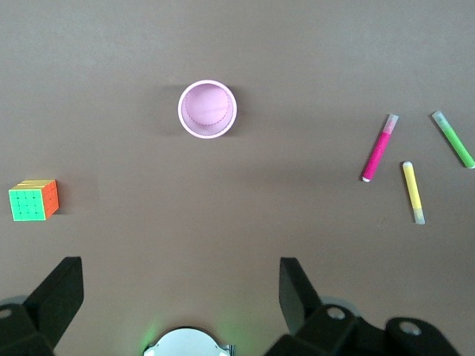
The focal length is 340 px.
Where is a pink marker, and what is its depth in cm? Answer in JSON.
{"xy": [378, 150], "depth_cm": 62.0}
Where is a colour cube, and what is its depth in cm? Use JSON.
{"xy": [33, 200], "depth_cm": 59.1}
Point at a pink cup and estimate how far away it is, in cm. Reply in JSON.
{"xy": [208, 109], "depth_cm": 60.5}
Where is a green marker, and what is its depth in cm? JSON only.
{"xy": [438, 116], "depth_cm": 60.7}
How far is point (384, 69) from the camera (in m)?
0.594
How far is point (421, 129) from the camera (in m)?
0.619
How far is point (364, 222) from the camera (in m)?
0.663
